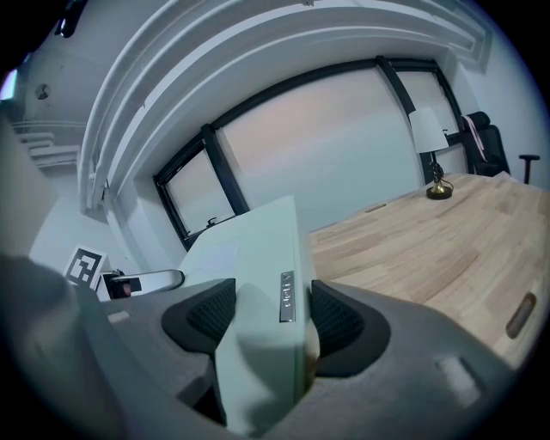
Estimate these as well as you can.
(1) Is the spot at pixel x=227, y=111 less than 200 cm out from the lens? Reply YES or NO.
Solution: YES
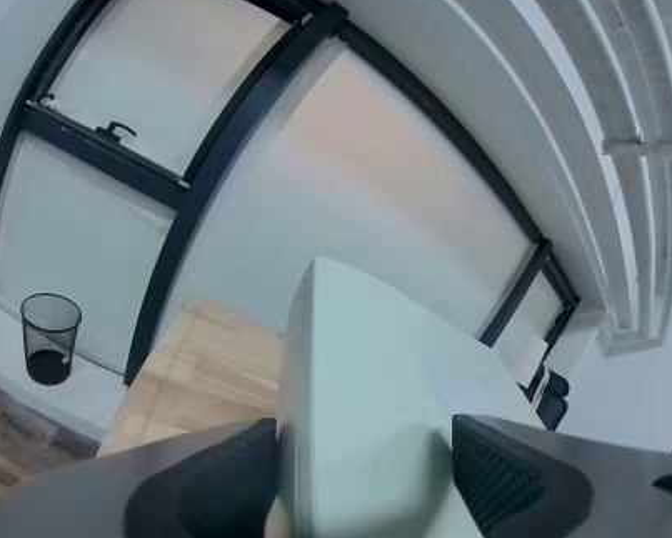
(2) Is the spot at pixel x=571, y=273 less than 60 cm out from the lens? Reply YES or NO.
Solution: NO
